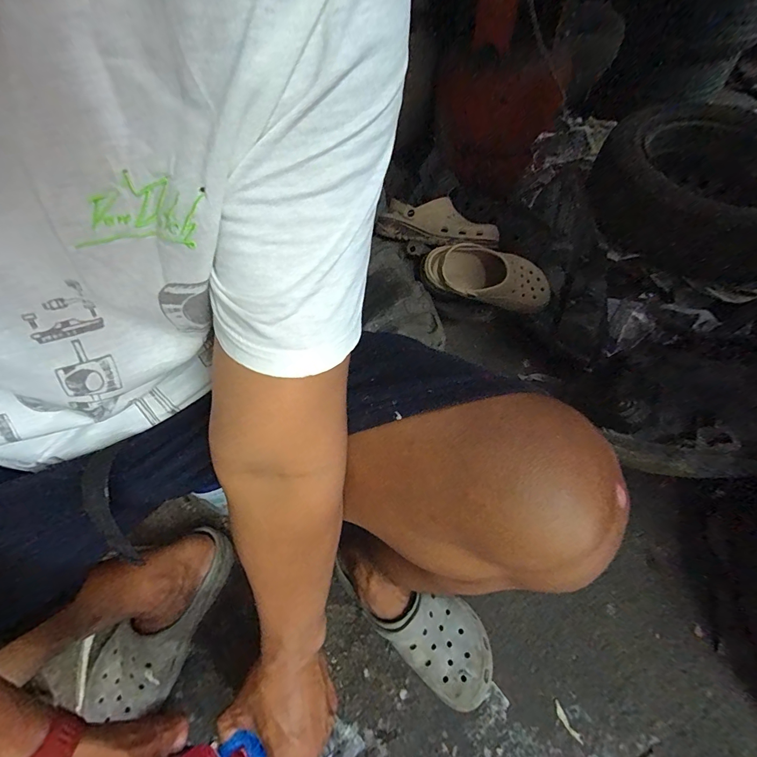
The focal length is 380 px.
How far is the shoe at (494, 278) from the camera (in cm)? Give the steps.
Edges: (424, 258), (551, 294)
Actual size across the view: about 27.5 cm
Size in the image = sqrt((551 - 424)^2 + (294 - 258)^2) = 132 px
Distance = focal length * actual size / size in the image = 380 * 27.5 / 132 = 79.2 cm
